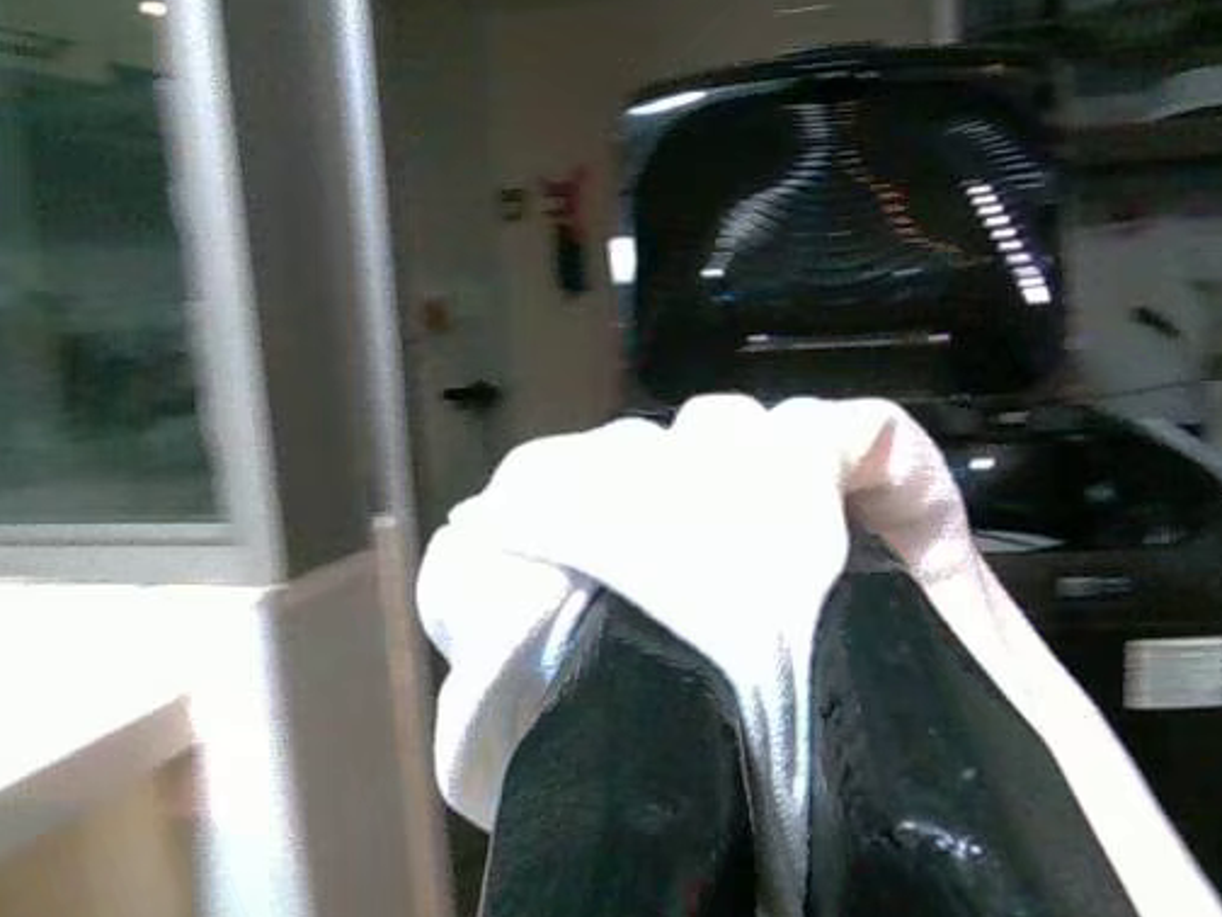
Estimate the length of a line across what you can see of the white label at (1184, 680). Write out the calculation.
Physical span: about 4.8 cm
Endpoints: (1184, 639), (1184, 709)
Apparent span = 709 - 639 = 70 px
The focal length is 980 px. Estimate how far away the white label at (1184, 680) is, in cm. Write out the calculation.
Depth = focal length * physical span / apparent span = 980 * 4.8 / 70 = 67.2 cm
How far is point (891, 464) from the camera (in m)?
0.089
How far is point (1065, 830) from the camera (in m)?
0.058
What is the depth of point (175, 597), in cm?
64.3
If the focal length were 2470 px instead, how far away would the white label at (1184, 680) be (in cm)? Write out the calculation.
Depth = focal length * physical span / apparent span = 2470 * 4.8 / 70 = 169.4 cm
